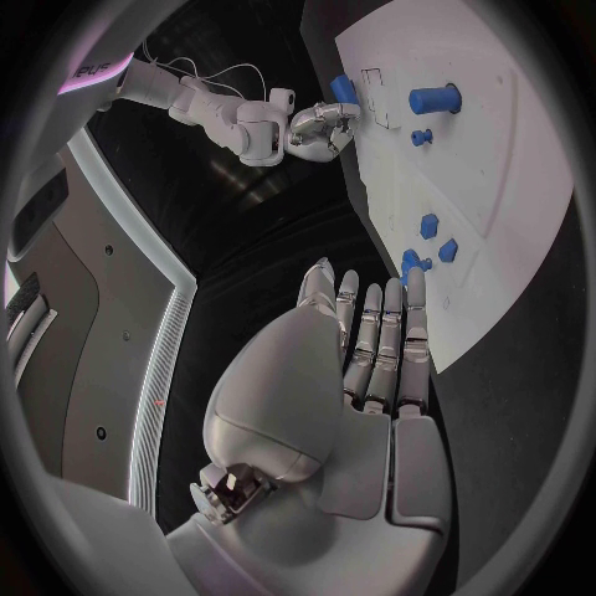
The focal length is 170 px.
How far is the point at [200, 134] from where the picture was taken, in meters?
Roughly 0.616m.
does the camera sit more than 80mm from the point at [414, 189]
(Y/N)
Y
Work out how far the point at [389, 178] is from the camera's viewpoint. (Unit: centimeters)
22.3cm, roughly.
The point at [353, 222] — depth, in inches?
It's about 33.7in away.
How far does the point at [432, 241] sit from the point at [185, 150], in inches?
roughly 43.3in
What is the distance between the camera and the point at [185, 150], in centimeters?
Its depth is about 66.0cm.
